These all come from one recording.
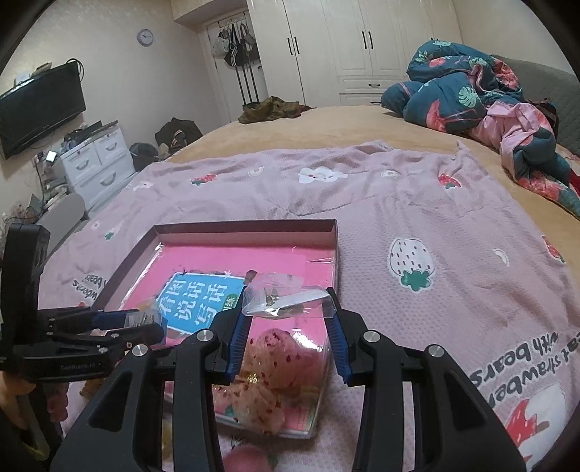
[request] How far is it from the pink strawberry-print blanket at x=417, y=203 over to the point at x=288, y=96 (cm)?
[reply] about 244.8 centimetres
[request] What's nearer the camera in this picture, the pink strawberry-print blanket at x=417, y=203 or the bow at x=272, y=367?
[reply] the bow
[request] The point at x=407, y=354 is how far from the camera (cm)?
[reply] about 6.7 centimetres
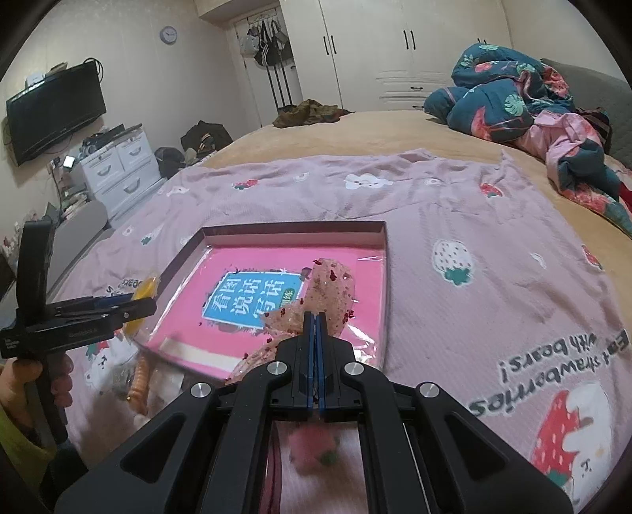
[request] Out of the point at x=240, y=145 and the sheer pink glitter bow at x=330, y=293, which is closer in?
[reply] the sheer pink glitter bow at x=330, y=293
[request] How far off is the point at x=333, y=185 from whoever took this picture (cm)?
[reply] about 47.7 centimetres
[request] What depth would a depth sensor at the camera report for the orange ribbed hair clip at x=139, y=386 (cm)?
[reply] about 19.4 centimetres
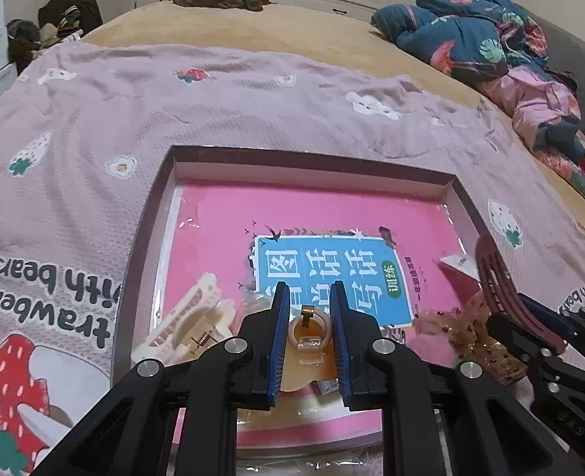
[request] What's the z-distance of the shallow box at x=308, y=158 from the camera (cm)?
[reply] about 25.8 centimetres
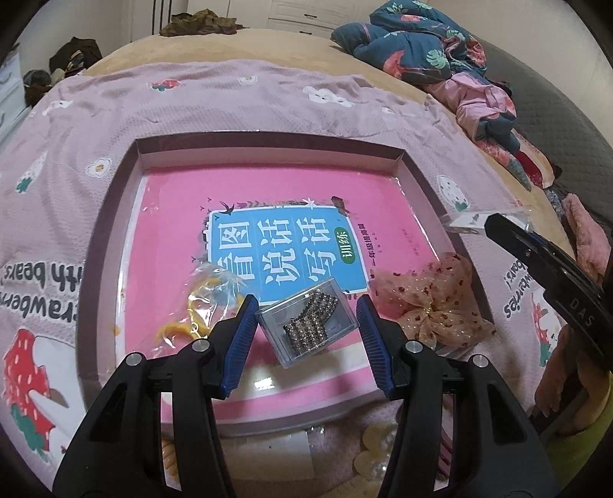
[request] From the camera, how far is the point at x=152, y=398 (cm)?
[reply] about 5.4 centimetres
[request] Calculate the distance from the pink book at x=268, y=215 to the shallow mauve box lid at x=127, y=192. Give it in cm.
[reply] about 13.3 centimetres
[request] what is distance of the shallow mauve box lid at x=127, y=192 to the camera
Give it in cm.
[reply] about 16.0 centimetres
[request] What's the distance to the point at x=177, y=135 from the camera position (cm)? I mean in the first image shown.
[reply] about 188.1 centimetres
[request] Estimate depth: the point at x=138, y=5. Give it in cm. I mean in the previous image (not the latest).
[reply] about 195.9 centimetres
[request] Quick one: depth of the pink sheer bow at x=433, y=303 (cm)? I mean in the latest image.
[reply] about 16.8 centimetres
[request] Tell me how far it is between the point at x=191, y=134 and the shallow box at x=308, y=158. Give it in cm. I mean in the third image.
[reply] about 13.8 centimetres
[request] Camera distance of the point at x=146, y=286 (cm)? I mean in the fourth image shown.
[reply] about 14.1 centimetres
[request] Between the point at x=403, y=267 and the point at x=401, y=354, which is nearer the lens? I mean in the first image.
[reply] the point at x=401, y=354
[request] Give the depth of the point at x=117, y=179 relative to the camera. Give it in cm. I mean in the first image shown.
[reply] about 119.5 centimetres
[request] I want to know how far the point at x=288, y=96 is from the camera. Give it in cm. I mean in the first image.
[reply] about 217.5 centimetres
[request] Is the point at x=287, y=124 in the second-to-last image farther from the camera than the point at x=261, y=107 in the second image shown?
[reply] no
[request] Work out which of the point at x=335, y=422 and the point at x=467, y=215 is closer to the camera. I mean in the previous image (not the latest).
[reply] the point at x=335, y=422
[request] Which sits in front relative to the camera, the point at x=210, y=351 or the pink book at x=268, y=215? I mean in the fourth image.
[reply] the point at x=210, y=351
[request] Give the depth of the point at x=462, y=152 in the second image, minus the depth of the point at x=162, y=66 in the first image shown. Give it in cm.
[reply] -110.4 centimetres
